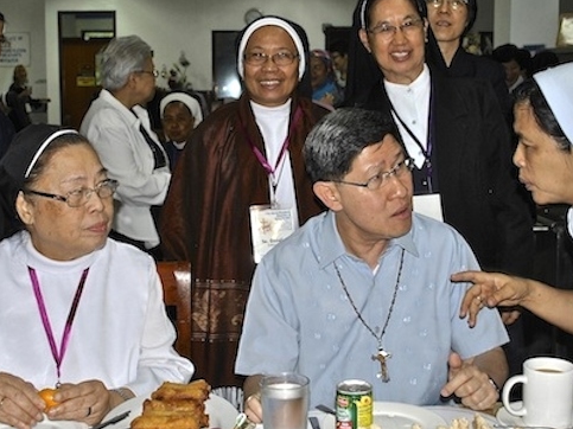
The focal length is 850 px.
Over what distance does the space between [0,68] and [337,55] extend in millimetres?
12031

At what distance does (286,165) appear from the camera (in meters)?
3.58

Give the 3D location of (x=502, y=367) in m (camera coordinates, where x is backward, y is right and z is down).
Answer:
(-2.41, 0.61, 0.44)

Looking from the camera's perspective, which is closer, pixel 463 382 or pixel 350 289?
pixel 463 382

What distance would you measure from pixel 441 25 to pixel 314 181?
2.15 meters

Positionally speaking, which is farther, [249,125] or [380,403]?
[249,125]

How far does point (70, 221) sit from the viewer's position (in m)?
2.33

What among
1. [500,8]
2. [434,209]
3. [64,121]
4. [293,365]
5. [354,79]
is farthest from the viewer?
[64,121]

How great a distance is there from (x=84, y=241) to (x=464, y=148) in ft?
5.29

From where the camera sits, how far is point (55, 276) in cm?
244

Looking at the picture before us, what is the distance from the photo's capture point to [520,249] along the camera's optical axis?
3387 mm

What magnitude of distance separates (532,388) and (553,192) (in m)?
0.59

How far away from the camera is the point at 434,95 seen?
3366 millimetres

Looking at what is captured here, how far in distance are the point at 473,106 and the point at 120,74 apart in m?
2.65

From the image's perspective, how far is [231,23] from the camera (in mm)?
18435

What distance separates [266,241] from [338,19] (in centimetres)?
1529

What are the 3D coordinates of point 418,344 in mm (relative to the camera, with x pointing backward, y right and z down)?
(-2413, 374, 368)

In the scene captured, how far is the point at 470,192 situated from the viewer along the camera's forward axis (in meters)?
3.32

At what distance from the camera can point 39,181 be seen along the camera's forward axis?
2325mm

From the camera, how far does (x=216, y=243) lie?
3528mm

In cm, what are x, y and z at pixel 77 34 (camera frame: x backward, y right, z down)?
(-1830, -444, -383)

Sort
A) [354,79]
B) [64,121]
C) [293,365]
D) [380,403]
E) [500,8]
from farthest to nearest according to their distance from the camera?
[64,121] → [500,8] → [354,79] → [293,365] → [380,403]

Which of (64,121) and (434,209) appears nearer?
(434,209)
